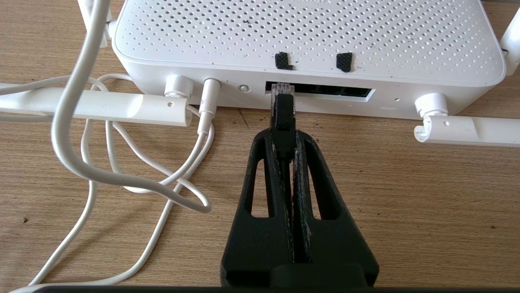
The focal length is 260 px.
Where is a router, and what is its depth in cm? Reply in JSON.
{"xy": [421, 44], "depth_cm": 13.9}
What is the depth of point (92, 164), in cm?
14.4
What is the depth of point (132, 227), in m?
0.133
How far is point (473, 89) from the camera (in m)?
0.134
